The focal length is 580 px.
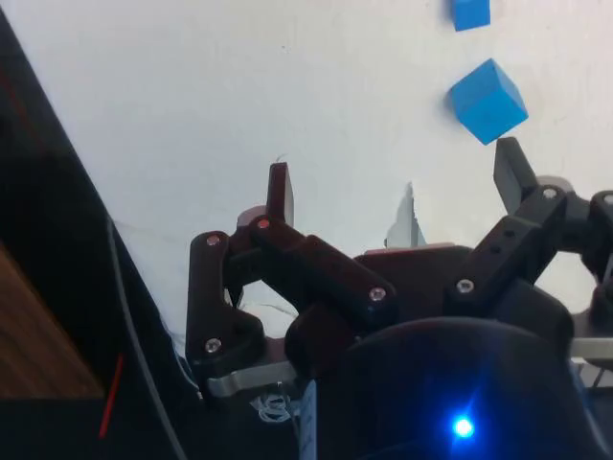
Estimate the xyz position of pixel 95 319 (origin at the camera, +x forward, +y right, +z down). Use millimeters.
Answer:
(1270, -462, 172)

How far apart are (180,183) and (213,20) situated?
0.211 meters

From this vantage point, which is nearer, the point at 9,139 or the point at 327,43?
the point at 327,43

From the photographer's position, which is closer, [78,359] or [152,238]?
[152,238]

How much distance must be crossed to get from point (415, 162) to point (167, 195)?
11.72 inches

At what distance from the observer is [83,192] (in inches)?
64.82

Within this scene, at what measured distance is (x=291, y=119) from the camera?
61.9 centimetres

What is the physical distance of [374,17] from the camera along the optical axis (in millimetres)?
535

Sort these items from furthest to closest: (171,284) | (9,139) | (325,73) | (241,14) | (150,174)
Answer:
(9,139) > (171,284) > (150,174) > (325,73) > (241,14)

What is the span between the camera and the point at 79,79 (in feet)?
1.950

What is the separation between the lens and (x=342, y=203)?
0.707 m

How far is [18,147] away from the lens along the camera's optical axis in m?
1.541

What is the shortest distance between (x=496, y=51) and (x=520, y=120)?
69 mm

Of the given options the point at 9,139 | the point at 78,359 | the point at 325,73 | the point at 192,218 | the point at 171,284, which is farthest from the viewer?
the point at 9,139

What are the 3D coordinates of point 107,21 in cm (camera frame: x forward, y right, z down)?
(54.7, -18.7, -20.4)

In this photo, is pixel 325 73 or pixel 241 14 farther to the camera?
pixel 325 73

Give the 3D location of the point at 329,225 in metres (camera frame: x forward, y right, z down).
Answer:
(0.736, 0.026, -0.019)

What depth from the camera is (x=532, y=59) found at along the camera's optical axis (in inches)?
22.06

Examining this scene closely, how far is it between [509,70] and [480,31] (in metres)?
0.054

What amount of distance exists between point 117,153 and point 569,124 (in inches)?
19.35

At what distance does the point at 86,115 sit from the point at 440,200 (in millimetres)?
410

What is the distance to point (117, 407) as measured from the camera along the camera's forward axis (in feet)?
3.752

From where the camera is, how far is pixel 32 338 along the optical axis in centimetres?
101.7
